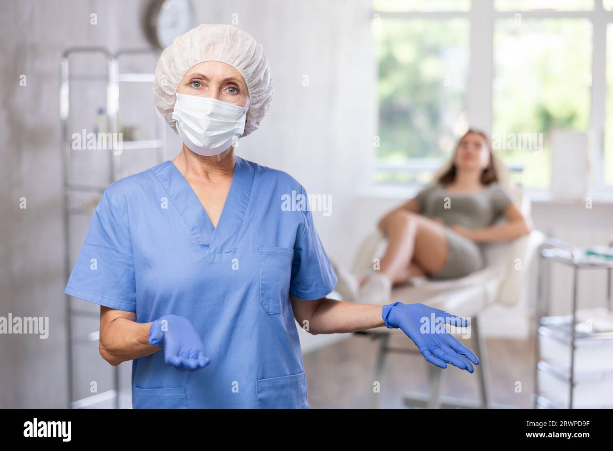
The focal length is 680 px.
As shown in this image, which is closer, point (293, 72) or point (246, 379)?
point (246, 379)

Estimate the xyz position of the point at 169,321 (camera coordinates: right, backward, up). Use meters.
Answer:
(-0.20, -0.99, -0.14)

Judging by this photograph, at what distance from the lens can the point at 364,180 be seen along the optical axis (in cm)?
440

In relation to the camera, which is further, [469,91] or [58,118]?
[469,91]

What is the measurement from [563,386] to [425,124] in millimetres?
2361

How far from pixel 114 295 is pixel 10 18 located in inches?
59.1

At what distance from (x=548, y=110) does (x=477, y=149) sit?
139 cm

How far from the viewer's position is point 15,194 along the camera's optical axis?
7.53 feet

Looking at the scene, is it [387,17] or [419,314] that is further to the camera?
[387,17]

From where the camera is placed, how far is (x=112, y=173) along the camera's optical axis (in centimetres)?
256

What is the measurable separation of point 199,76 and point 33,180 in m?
1.44

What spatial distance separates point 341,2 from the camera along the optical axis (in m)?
3.92

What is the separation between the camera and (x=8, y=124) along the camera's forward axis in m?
2.25

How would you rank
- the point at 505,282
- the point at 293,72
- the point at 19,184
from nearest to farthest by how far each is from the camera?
the point at 19,184 → the point at 505,282 → the point at 293,72

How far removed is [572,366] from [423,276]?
816 mm

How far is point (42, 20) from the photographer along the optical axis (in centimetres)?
235

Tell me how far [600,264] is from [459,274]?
70 centimetres

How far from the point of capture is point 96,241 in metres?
1.12

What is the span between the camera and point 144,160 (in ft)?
9.35

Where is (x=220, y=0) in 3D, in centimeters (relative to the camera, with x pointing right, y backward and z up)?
(-39, -312, 103)

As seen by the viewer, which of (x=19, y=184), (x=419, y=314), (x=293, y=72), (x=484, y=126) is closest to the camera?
(x=419, y=314)

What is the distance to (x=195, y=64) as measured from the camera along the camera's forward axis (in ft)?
3.77

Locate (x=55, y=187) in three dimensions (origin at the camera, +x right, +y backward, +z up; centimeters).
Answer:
(-90, -246, 14)
